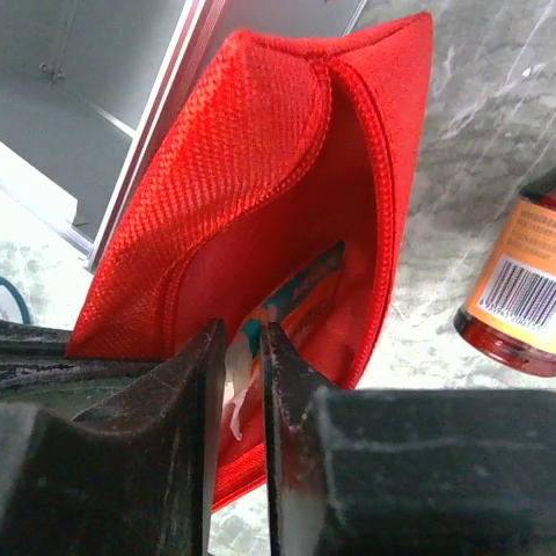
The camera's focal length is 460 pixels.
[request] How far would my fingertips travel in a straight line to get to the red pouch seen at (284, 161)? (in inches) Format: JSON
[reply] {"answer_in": 2.9}
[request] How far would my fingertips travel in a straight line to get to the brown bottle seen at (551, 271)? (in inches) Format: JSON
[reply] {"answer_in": 4.3}
